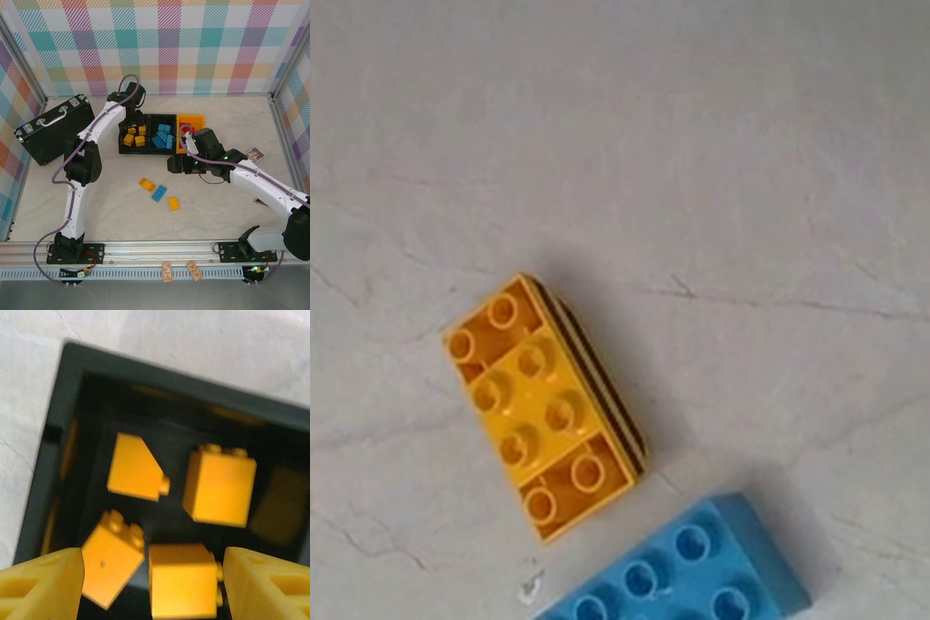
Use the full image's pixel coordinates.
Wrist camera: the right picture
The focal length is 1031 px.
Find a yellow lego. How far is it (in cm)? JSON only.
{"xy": [546, 402], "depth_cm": 25.7}
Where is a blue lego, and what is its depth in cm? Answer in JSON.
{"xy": [664, 611], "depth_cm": 23.9}
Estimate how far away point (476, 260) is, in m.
0.301
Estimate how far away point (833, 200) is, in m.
0.243
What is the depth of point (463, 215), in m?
0.305
